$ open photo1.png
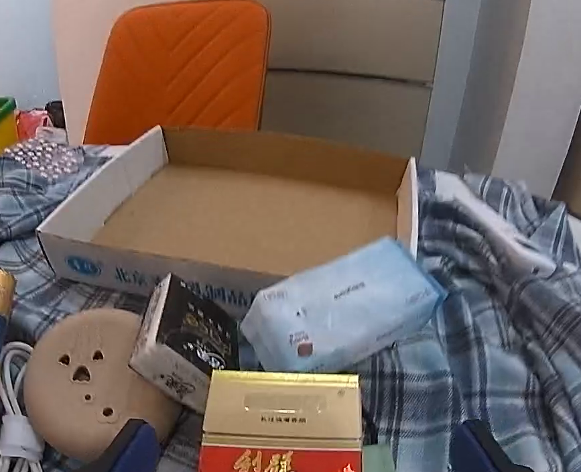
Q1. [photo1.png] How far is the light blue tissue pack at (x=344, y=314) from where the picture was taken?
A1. approx. 16.4 cm

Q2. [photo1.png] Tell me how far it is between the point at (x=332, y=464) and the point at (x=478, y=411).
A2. approx. 10.9 cm

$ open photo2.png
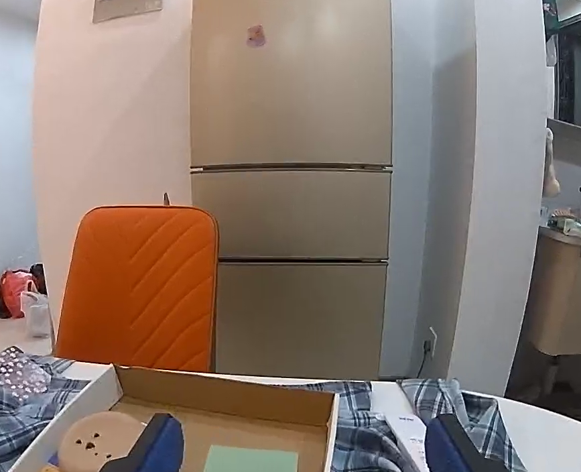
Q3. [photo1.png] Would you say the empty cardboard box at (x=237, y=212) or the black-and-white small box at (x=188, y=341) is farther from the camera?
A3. the empty cardboard box

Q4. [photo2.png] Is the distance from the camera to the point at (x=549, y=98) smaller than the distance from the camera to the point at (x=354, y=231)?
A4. no

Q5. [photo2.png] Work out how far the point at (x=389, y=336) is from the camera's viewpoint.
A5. approx. 164.8 cm

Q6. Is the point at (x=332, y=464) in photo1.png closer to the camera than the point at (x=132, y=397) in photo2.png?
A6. yes

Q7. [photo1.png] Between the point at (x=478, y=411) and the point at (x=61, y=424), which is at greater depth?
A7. the point at (x=478, y=411)

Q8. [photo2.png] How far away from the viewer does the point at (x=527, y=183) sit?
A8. approx. 106.6 cm

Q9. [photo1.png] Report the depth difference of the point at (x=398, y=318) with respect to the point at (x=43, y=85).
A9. approx. -261.9 cm

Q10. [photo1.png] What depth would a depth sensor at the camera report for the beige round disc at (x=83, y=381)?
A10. approx. 16.5 cm

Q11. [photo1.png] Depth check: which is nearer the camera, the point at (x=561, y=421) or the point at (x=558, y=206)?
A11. the point at (x=561, y=421)

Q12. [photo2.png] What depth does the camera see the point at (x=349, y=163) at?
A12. approx. 102.4 cm

